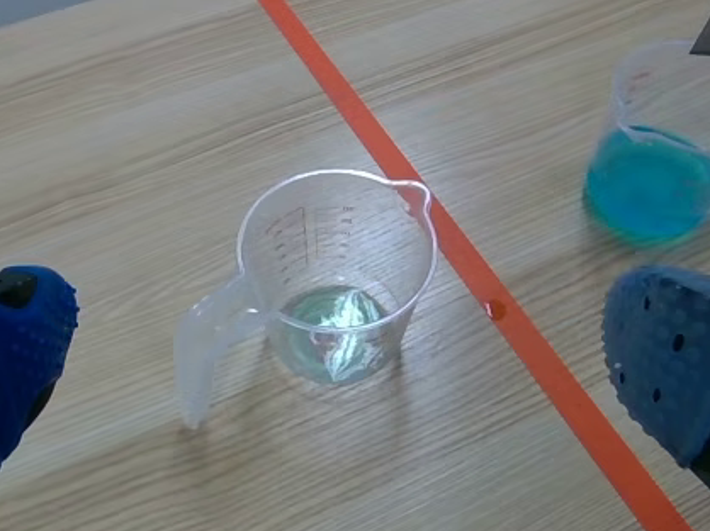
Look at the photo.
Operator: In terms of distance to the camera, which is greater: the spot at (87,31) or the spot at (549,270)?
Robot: The spot at (87,31)
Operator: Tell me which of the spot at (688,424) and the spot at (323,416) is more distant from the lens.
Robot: The spot at (323,416)
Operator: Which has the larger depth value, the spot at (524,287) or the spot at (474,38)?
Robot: The spot at (474,38)
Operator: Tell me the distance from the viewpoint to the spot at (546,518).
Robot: 33.3 centimetres
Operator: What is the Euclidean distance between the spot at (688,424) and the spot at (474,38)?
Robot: 49.0 centimetres
